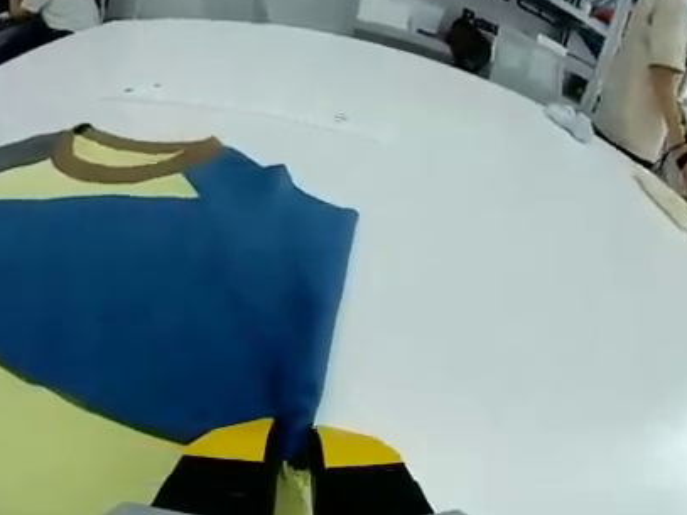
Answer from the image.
### Of the surface at (475, 262) and the surface at (470, 439), is the latter farther from the camera? Write 1 for yes and 0 for no.
0

### is the surface at (351, 399) nearer to camera compared to the surface at (66, 134)
Write 1 for yes and 0 for no.
1

### Kindly provide the distance between the surface at (41, 86) and the surface at (66, 134).
22.4 centimeters

### Camera-to-surface at (93, 168) range?
19.4 centimeters

